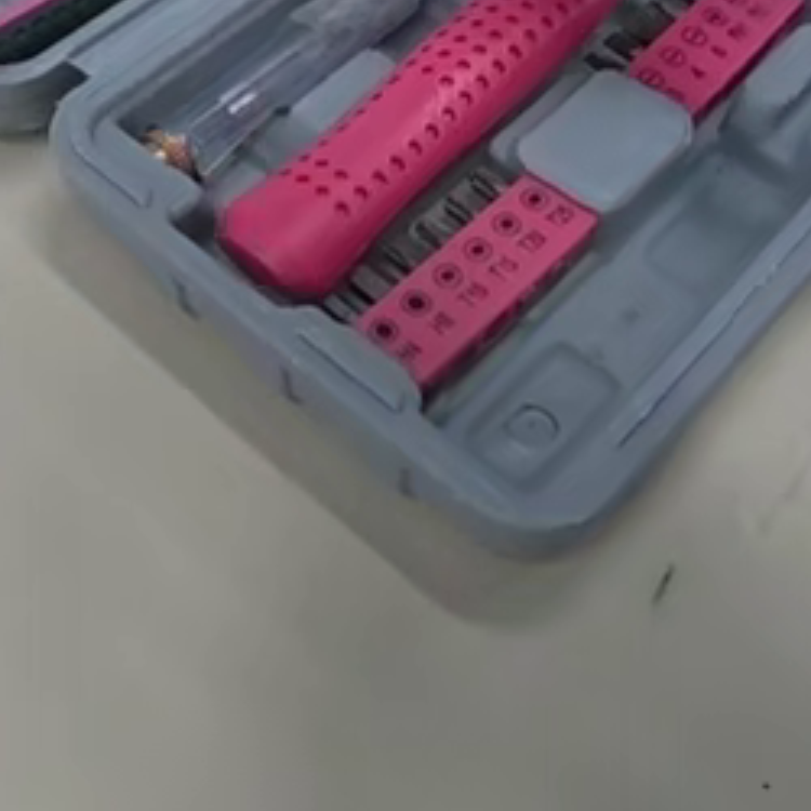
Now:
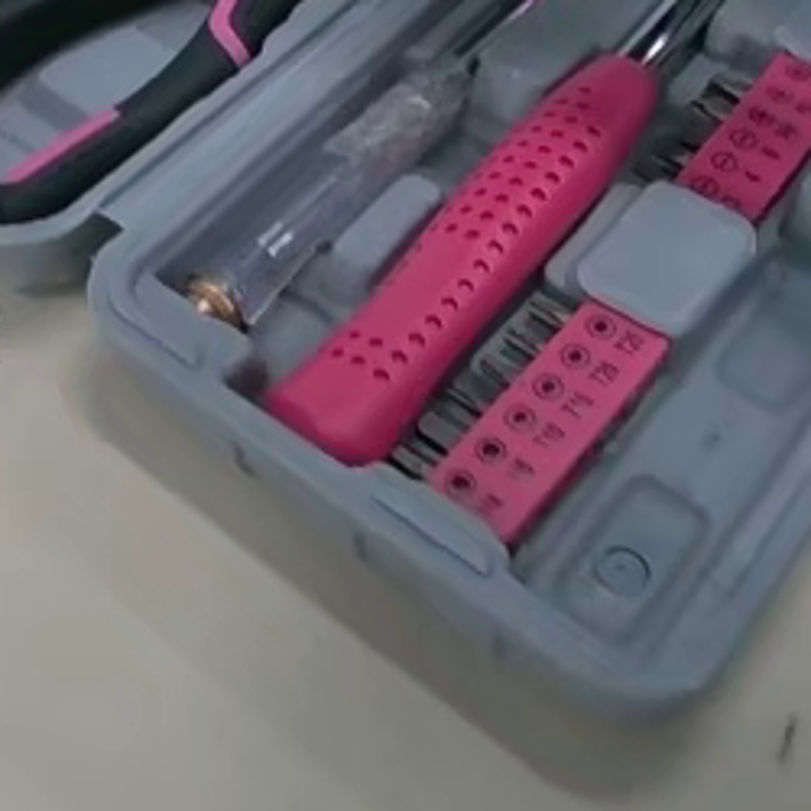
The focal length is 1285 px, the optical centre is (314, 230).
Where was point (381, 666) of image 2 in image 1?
[295, 493]
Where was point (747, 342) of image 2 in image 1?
[676, 230]
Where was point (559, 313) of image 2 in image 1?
[497, 184]
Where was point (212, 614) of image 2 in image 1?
[143, 437]
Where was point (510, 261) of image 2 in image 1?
[460, 129]
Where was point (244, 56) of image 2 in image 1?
out of view
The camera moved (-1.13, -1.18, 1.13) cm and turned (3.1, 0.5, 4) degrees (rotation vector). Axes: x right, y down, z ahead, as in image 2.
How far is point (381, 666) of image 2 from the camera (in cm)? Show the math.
Match in image 1: (295, 493)
Lens distortion: small
Without the rotation = (295, 493) rotated by (-3.1, -0.5, -4) degrees = (305, 567)
Shift in y = 567 - 666 = -99 px
Pixels from centre = 567 - 230 = 337 px
Depth = (focal length · move down - pixels from centre · move ahead) / shift = (1285 · (-1.18) - 337 · 1.13) / (-99) = (-1516.3 - 380.81) / (-99) = -1897.11 / (-99) = 19.2 cm
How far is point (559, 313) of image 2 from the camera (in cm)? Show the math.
Match in image 1: (497, 184)
Lens distortion: small
Without the rotation = (497, 184) rotated by (-3.1, -0.5, -4) degrees = (484, 241)
Shift in x = 484 - 559 = -75 px
Pixels from centre = 484 - 314 = 170 px
Depth = (focal length · move right - pixels from centre · move ahead) / shift = (1285 · (-1.13) - 170 · 1.13) / (-75) = (-1452.05 - 192.1) / (-75) = -1644.15 / (-75) = 21.9 cm
